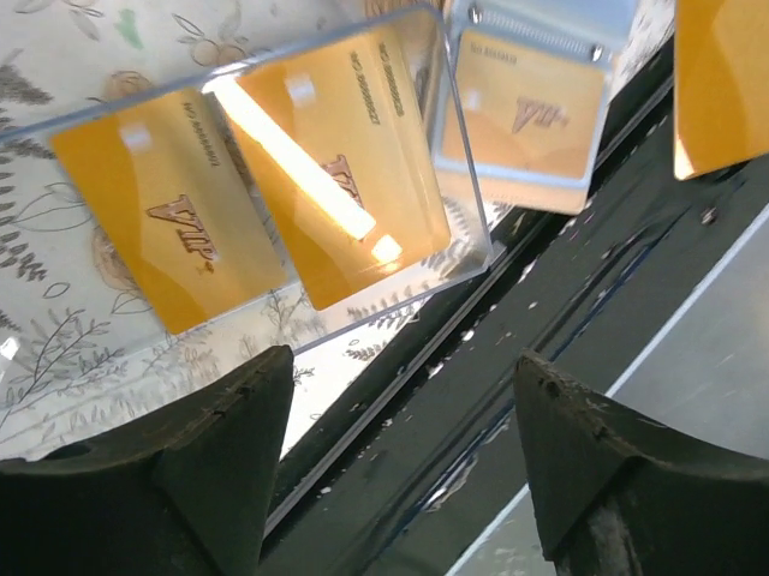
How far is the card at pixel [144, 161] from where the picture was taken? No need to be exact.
19 cm.
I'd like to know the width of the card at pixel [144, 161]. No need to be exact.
Somewhere near 5 cm.
